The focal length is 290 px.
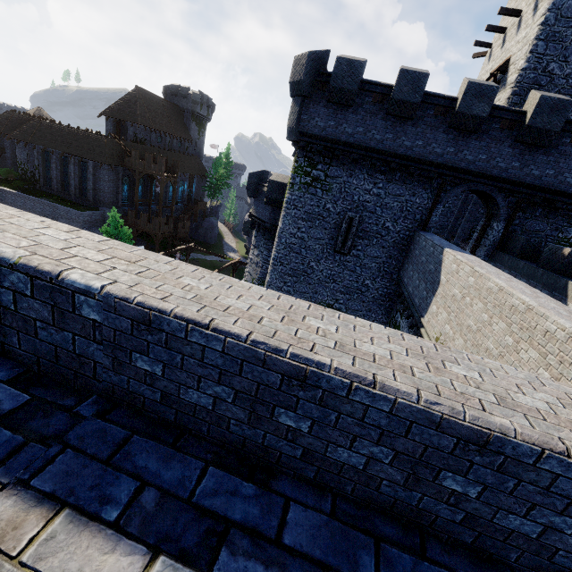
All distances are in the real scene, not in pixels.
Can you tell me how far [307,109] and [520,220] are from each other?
40.5 ft

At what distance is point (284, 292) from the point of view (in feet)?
61.9

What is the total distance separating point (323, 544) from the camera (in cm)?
181

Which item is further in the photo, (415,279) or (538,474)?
(415,279)

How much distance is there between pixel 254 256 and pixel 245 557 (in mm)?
23430

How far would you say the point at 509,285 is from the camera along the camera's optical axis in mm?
6180

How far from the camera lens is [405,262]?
15750mm

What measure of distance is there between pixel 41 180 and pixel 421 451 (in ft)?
180

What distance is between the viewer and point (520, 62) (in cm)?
1650

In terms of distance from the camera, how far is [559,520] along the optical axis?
1.75m

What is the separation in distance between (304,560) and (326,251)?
16281 millimetres

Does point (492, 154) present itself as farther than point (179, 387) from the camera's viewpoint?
Yes

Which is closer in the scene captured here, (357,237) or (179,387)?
(179,387)

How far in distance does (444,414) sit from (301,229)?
1617cm

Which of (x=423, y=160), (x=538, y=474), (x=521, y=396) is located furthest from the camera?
(x=423, y=160)

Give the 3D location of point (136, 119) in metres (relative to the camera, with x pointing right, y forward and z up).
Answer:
(-23.01, 43.97, 25.63)

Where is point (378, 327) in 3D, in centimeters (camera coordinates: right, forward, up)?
(83, 257, -37)

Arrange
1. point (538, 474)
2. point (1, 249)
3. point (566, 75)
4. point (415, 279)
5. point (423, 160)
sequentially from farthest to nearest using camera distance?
point (566, 75)
point (423, 160)
point (415, 279)
point (1, 249)
point (538, 474)

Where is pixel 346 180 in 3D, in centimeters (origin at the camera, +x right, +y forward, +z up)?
(337, 1595, 586)

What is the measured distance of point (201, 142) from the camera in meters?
62.1

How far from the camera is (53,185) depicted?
40406mm

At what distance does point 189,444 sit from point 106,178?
150ft

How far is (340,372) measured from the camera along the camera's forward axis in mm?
1836
